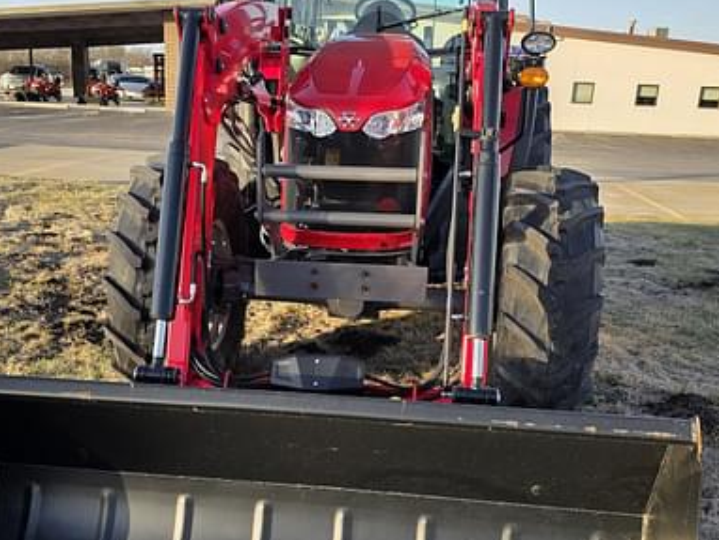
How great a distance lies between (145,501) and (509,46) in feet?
7.59

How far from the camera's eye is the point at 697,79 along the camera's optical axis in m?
31.6

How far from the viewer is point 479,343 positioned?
269 cm

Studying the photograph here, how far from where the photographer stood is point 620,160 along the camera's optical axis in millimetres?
21543

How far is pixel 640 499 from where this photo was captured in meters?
2.41

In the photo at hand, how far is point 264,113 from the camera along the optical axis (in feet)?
11.9

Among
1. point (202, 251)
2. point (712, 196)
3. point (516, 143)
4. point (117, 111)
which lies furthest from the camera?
point (117, 111)

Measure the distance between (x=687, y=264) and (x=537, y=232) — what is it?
5.44 meters

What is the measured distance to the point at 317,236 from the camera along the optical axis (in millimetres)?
3487

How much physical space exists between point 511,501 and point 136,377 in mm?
1193

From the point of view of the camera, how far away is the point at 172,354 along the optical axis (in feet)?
9.57

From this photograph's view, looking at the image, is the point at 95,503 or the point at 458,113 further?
the point at 458,113

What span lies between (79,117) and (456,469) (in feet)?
97.2

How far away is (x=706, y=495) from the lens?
3418 millimetres

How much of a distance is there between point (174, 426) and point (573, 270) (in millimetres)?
1601

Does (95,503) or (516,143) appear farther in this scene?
(516,143)

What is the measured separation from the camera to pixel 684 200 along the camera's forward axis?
549 inches

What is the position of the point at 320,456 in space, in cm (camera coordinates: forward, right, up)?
(246, -11, -55)

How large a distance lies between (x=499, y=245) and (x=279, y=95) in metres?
1.14

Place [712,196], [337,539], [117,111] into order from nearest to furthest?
1. [337,539]
2. [712,196]
3. [117,111]

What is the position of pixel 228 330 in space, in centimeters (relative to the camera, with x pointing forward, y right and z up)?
(410, -64, -30)

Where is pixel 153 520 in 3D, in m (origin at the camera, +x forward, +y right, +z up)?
(2.52, -0.63, -0.77)

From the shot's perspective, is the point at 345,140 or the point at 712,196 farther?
the point at 712,196
